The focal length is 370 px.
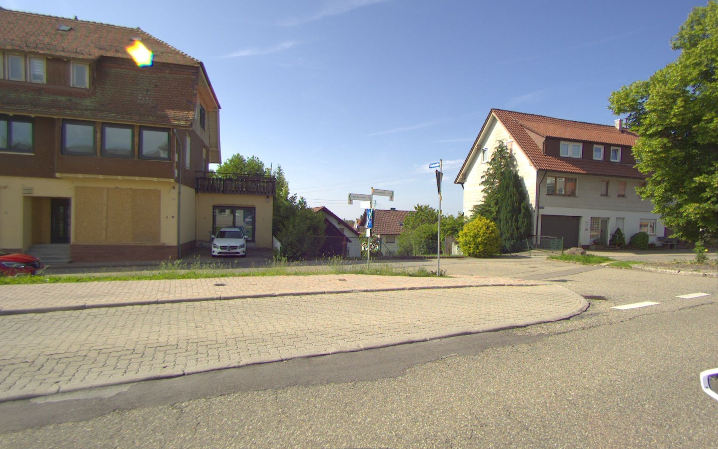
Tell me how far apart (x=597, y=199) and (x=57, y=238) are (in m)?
35.7

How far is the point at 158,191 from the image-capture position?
1902 cm

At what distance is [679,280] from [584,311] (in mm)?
8110

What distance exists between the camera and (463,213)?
3301 centimetres

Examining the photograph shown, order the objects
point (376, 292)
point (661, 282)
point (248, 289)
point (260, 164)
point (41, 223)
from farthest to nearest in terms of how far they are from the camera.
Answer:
1. point (260, 164)
2. point (41, 223)
3. point (661, 282)
4. point (376, 292)
5. point (248, 289)

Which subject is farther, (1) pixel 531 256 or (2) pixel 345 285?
(1) pixel 531 256

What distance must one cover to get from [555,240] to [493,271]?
12125mm

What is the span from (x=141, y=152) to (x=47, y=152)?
4.21 metres

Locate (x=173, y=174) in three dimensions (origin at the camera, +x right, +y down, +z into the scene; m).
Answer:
(-9.54, -2.58, 18.63)

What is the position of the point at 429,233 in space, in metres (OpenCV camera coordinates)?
(7.41, 0.65, 40.55)

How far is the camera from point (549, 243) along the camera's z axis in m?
24.2

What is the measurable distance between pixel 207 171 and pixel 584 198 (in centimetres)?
2924

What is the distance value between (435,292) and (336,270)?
3.15 meters

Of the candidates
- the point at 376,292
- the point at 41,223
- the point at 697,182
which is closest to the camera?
the point at 376,292

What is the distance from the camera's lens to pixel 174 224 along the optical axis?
63.3ft

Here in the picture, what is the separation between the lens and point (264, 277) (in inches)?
340

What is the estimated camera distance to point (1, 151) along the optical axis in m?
17.2

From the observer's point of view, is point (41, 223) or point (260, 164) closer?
point (41, 223)

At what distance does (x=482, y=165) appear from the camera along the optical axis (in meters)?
32.5

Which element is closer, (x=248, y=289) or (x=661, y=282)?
(x=248, y=289)

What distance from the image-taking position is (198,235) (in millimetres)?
24314

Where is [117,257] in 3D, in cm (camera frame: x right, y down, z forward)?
(-1226, 148, 1852)

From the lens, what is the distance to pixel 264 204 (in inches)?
1002
